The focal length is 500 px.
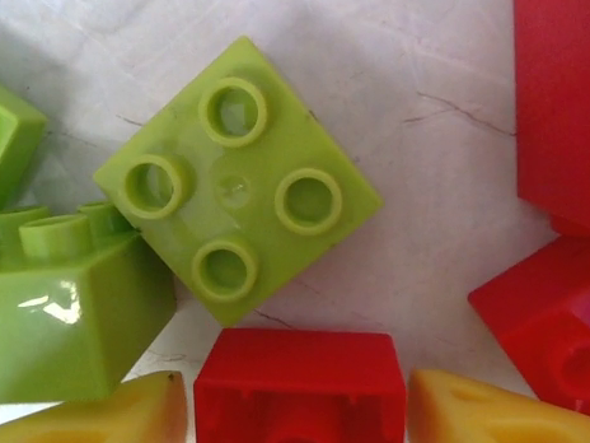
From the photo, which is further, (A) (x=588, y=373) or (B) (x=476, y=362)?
(B) (x=476, y=362)

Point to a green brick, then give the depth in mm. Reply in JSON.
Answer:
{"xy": [28, 309], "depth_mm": 66}

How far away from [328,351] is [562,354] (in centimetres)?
3.6

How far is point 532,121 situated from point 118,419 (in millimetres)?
77

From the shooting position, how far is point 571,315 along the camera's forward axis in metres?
0.075

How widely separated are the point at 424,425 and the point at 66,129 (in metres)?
0.083

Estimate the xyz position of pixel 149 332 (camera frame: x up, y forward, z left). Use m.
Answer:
(-0.019, 0.083, 0.024)

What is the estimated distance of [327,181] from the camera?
0.069 metres

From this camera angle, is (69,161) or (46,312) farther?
(69,161)

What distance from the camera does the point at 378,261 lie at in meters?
0.093

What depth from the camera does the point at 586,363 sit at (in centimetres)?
7.5

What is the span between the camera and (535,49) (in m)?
0.075

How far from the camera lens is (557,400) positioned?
0.075m

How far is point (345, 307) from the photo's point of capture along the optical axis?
0.314 feet

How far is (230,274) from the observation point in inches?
3.00

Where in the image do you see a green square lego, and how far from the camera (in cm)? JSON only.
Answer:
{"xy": [237, 194], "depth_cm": 7.3}

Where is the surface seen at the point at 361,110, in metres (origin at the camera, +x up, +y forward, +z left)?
(0.020, 0.088, -0.012)

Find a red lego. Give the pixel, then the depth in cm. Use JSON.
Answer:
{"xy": [299, 404], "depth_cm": 7.9}

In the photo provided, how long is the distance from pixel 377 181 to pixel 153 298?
45 mm

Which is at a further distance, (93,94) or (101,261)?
(93,94)
